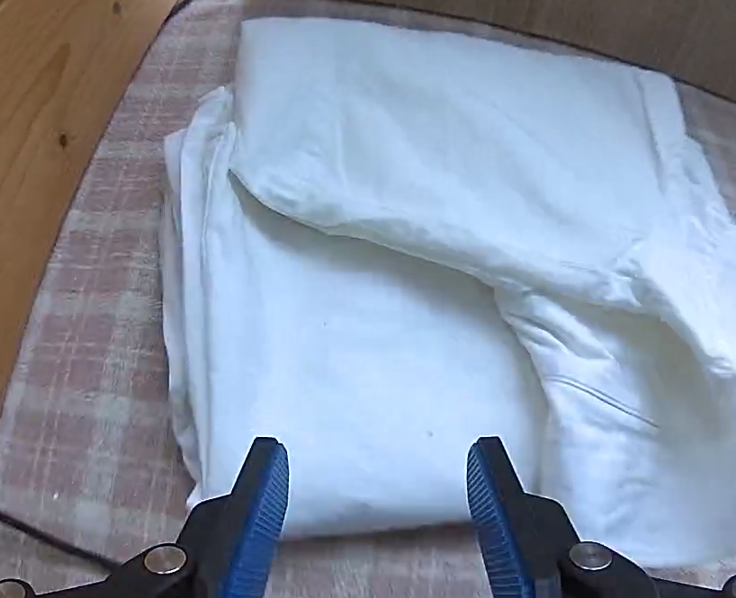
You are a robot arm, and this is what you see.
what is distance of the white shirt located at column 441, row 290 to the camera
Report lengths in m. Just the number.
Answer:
0.202
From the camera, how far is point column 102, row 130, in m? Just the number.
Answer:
0.221
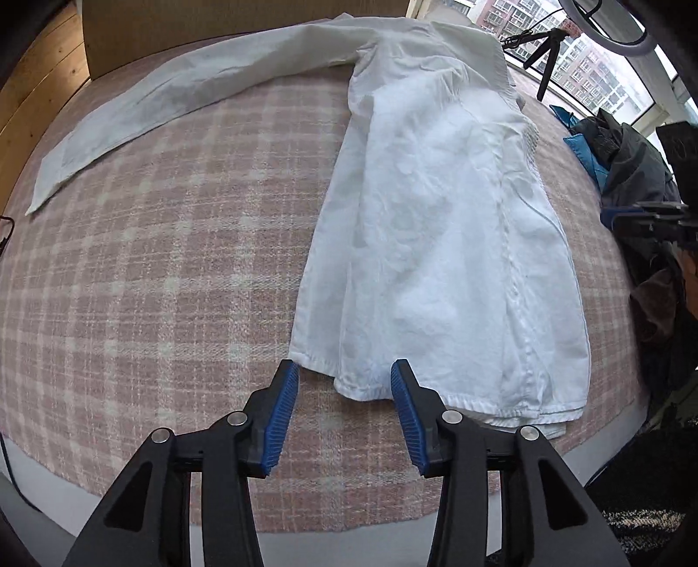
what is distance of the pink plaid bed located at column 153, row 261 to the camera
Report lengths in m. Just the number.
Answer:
0.131
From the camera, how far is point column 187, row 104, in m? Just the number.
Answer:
0.168
